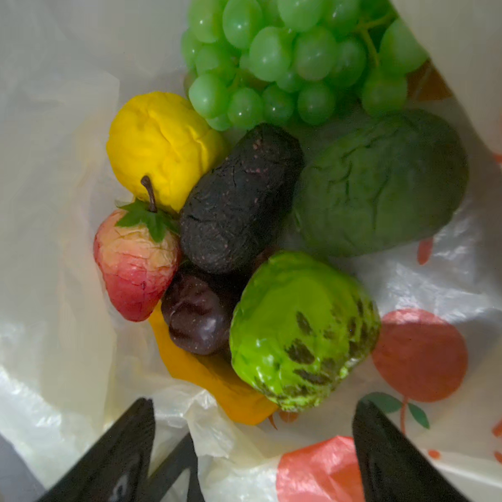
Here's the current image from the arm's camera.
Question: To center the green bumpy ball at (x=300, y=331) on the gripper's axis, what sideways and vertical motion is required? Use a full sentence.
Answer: For the TCP to aim directly at the green bumpy ball at (x=300, y=331), the required in-plane correction is 2.0cm to the right and 0.6cm up.

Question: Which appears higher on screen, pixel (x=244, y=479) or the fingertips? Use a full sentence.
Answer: In the picture, the fingertips appear higher than pixel (x=244, y=479).

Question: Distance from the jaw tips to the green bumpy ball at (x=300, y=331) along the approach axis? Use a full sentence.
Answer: For the fingertips to be even with the green bumpy ball at (x=300, y=331), the arm must advance 2.9cm.

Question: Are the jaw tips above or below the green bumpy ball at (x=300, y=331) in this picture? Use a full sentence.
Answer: The jaw tips appear below the green bumpy ball at (x=300, y=331) in the picture.

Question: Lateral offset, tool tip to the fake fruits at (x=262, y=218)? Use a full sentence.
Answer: The left/right displacement of the fake fruits at (x=262, y=218) relative to the tool tip is 0.6cm to the right.

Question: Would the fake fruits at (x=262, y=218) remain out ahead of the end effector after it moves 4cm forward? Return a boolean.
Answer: True

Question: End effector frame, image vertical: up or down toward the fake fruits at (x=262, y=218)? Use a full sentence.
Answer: In my own camera frame, to point at the fake fruits at (x=262, y=218) I have to go up.

